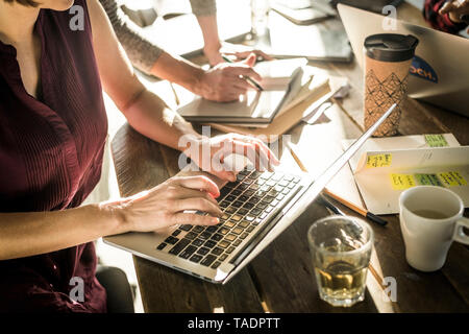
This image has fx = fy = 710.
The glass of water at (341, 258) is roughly 6.3 cm across.
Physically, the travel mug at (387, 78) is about 14.7 cm in length.
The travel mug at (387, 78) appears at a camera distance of 100.3 cm.
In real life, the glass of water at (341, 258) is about 10.0 cm long.
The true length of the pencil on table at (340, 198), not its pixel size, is 15.5 cm.
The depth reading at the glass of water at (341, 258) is 75.5 cm.
